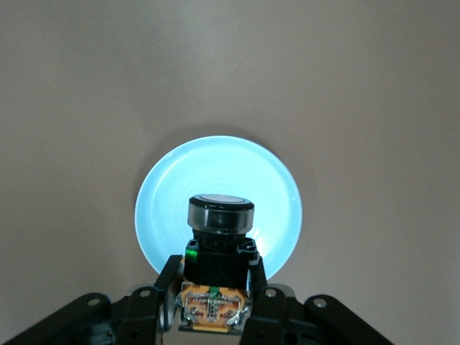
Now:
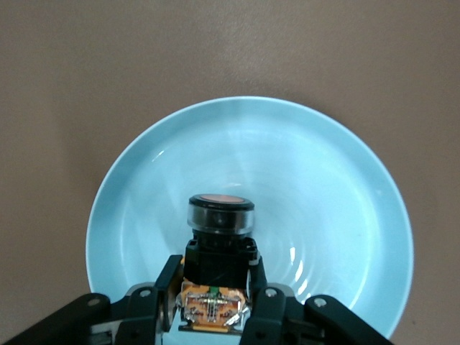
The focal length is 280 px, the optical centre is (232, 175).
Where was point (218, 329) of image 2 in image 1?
moved
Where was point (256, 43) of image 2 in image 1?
[222, 103]
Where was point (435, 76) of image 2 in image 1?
[312, 120]
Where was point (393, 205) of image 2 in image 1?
[292, 186]
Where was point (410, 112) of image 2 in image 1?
[301, 138]
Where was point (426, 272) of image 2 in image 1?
[313, 219]
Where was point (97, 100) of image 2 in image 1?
[134, 134]
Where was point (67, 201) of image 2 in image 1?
[116, 191]
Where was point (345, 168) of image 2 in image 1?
[269, 168]
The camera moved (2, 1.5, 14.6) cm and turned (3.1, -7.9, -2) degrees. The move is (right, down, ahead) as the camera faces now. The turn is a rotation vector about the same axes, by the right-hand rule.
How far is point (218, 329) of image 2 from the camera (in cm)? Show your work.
Same point in image 1: it moved, so can't triangulate
Depth by eye: about 13.9 cm
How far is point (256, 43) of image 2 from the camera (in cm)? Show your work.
Same point in image 1: (222, 103)
Lens distortion: small
Without the rotation = (222, 103) rotated by (-3.1, 7.9, 2) degrees = (263, 119)
Disparity in y = 119 - 43 = 76 px
Pixels from centre = 119 - 175 = -56 px
Depth = (focal length * move down - pixels from centre * move ahead) / disparity = (280 * 1.5 - (-56) * 14.6) / 76 = (420 - (-817.6)) / 76 = 1237.6 / 76 = 16.3 cm
